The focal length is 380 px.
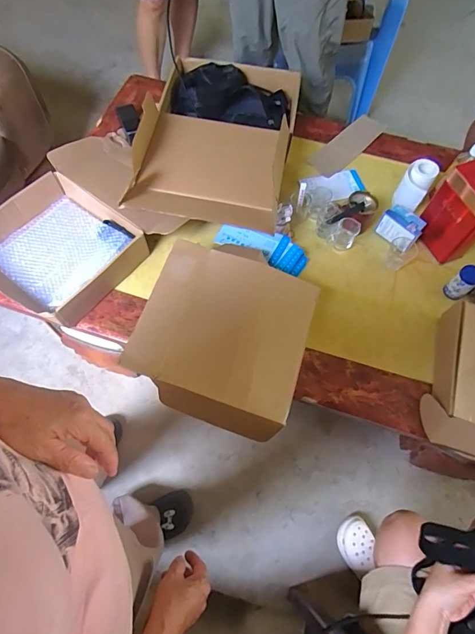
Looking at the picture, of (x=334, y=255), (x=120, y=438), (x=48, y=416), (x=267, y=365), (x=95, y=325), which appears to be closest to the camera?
(x=48, y=416)

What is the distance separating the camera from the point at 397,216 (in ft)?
3.137

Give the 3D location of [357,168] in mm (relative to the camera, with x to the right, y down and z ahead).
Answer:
(348, -430, 1111)

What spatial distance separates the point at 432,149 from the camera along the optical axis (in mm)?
1140

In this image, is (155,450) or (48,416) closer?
(48,416)

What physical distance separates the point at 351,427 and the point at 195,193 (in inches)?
33.53

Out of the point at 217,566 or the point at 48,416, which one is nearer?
the point at 48,416

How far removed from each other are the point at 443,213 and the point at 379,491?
2.678ft

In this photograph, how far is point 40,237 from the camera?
966mm

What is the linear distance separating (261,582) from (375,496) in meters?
0.414

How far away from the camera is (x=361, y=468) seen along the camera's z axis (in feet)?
3.873

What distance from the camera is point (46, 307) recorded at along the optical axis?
85.0cm

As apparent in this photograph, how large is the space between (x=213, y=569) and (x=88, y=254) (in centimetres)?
91.1

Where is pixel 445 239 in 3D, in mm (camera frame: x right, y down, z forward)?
(504, -187, 931)

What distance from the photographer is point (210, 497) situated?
113.4cm

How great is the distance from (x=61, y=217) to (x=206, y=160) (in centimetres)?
40.8

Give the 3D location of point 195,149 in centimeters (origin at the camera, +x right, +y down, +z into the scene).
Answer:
(-10.6, -42.2, 96.4)

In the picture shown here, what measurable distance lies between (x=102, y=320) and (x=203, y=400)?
335 millimetres

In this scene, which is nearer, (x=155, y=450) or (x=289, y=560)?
(x=289, y=560)

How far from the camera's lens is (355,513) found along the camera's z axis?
1123 mm

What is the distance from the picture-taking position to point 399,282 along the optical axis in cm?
95.4

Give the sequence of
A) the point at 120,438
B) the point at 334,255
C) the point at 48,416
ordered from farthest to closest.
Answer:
the point at 120,438
the point at 334,255
the point at 48,416

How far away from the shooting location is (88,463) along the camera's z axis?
1.120ft
